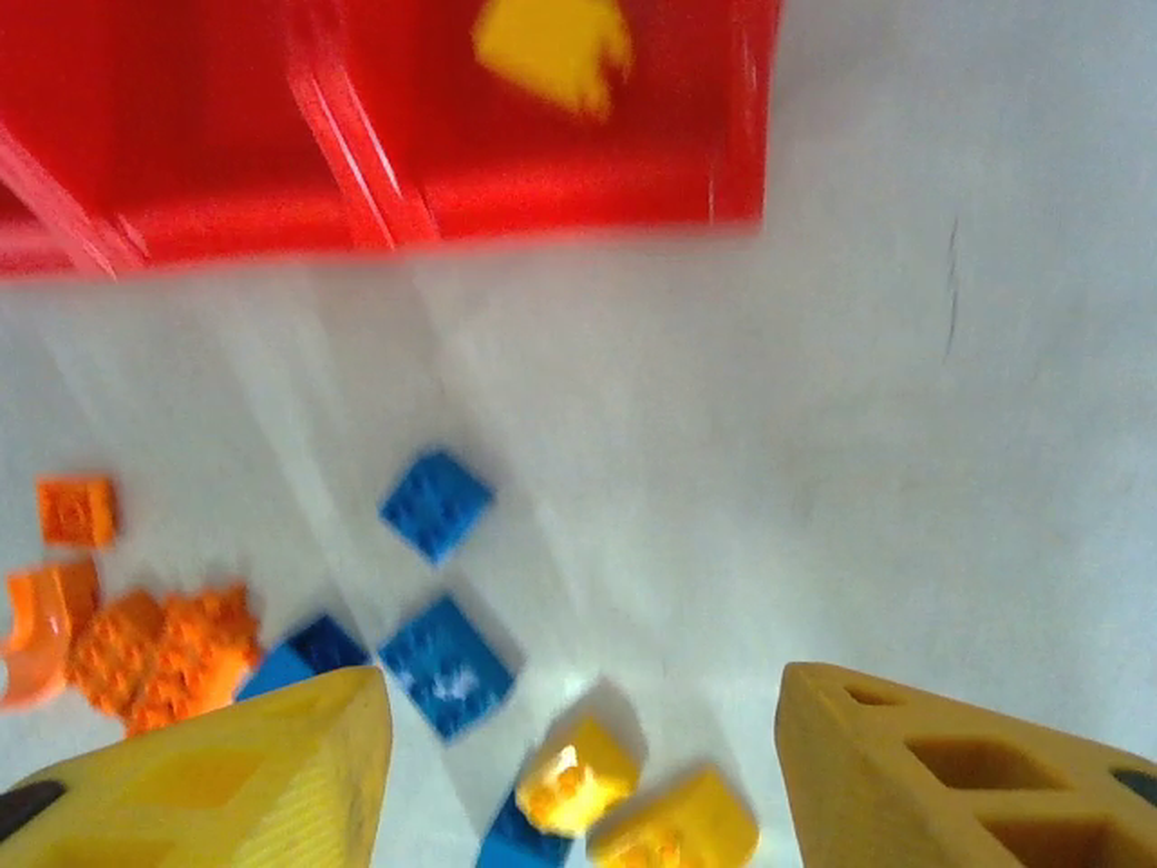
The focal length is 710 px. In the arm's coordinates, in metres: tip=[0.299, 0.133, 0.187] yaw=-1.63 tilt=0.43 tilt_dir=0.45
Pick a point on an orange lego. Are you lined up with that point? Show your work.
Orange lego: pixel (78, 505)
Spot straight below the gripper: (683, 492)
Gap right in the image ≈ -0.269 m
Gap up in the image ≈ -0.011 m
Image right, in the arm's axes = (cos(yaw), sin(yaw)) = (cos(-1.63), sin(-1.63)) = (-0.059, -0.998)
Image up, in the arm's axes = (-sin(yaw), cos(yaw)) = (0.998, -0.059)
Move = gap right × image right + gap up × image up = -0.269 × (-0.059, -0.998) + (-0.011) × (0.998, -0.059) = (0.005, 0.269) m
New position = tip + move = (0.299, 0.133) + (0.005, 0.269) = (0.304, 0.402) m
Distance to move = √(0.005² + 0.269²) = 0.269 m
Lined up (within 0.02 m)? 0.269 ≥ 0.02, so no
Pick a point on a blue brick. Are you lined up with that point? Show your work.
Blue brick: pixel (440, 659)
Spot straight below the gripper: (683, 492)
Gap right in the image ≈ -0.091 m
Gap up in the image ≈ -0.065 m
Image right, in the arm's axes = (cos(yaw), sin(yaw)) = (cos(-1.63), sin(-1.63)) = (-0.059, -0.998)
Image up, in the arm's axes = (-sin(yaw), cos(yaw)) = (0.998, -0.059)
Move = gap right × image right + gap up × image up = -0.091 × (-0.059, -0.998) + (-0.065) × (0.998, -0.059) = (-0.060, 0.095) m
New position = tip + move = (0.299, 0.133) + (-0.060, 0.095) = (0.239, 0.228) m
Distance to move = √((-0.060)² + 0.095²) = 0.112 m
Lined up (within 0.02 m)? 0.112 ≥ 0.02, so no
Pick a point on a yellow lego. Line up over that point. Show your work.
Yellow lego: pixel (555, 49)
Spot straight below the gripper: (683, 492)
Gap right in the image ≈ -0.036 m
Gap up in the image ≈ 0.145 m
Image right, in the arm's axes = (cos(yaw), sin(yaw)) = (cos(-1.63), sin(-1.63)) = (-0.059, -0.998)
Image up, in the arm's axes = (-sin(yaw), cos(yaw)) = (0.998, -0.059)
Move = gap right × image right + gap up × image up = -0.036 × (-0.059, -0.998) + 0.145 × (0.998, -0.059) = (0.147, 0.027) m
New position = tip + move = (0.299, 0.133) + (0.147, 0.027) = (0.446, 0.160) m
Distance to move = √(0.147² + 0.027²) = 0.149 m
Lined up already (within 0.02 m)? 0.149 ≥ 0.02, so no
